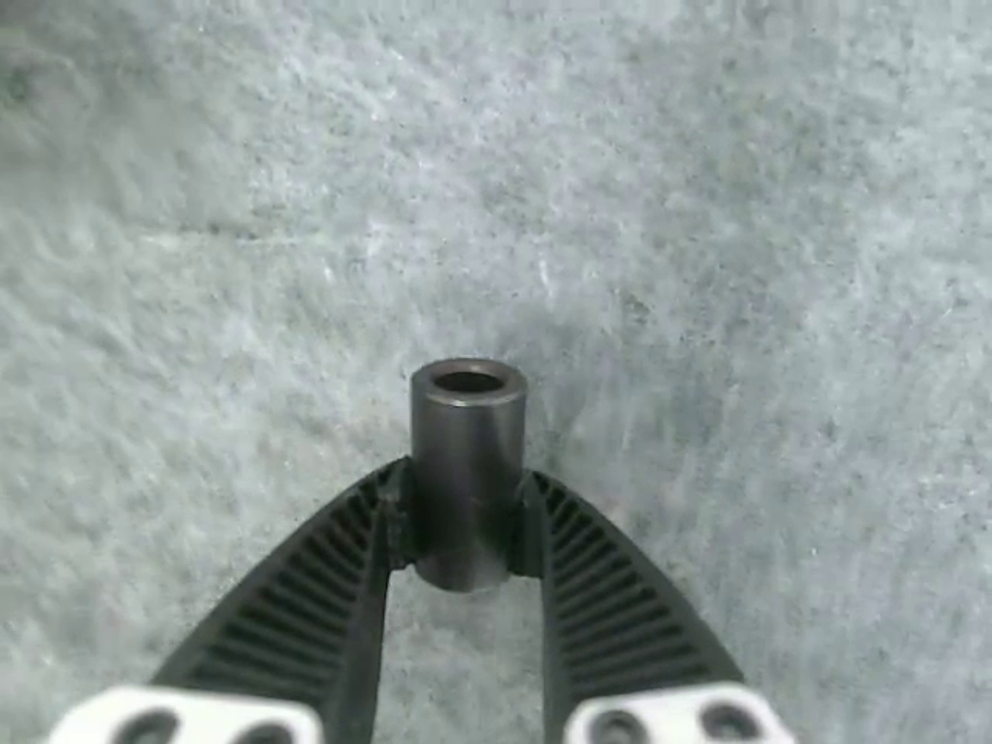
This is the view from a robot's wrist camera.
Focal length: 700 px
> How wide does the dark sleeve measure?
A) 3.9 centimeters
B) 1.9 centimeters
B
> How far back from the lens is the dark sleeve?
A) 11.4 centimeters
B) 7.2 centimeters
A
